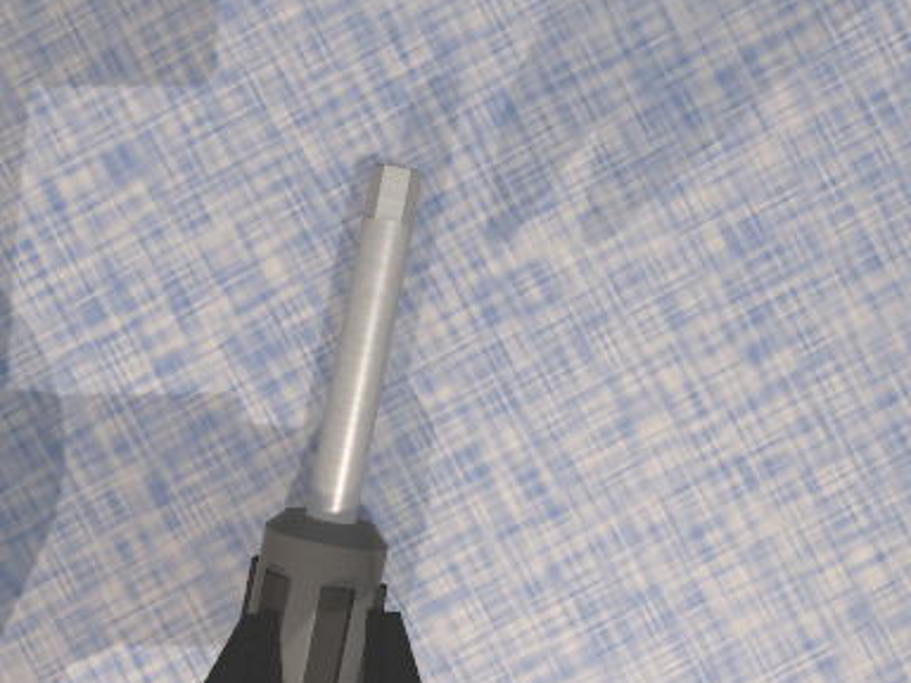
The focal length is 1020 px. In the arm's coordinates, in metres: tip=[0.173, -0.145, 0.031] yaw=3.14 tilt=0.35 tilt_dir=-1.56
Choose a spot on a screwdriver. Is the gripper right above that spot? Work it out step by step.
Screwdriver: pixel (328, 591)
Going straight down, the gripper lands at: (342, 597)
Gap right in the picture ≈ -0.002 m
Gap up in the picture ≈ 0.001 m
Picture right, in the arm's axes = (cos(yaw), sin(yaw)) = (cos(3.14), sin(3.14)) = (-1.000, 0.002)
Picture up, in the arm's axes = (-sin(yaw), cos(yaw)) = (-0.002, -1.000)
Move = gap right × picture right + gap up × picture up = -0.002 × (-1.000, 0.002) + 0.001 × (-0.002, -1.000) = (0.002, -0.001) m
New position = tip + move = (0.173, -0.145) + (0.002, -0.001) = (0.175, -0.146) m
Distance to move = √(0.002² + (-0.001)²) = 0.002 m
Lined up (within 0.02 m)? 0.002 < 0.02, so yes
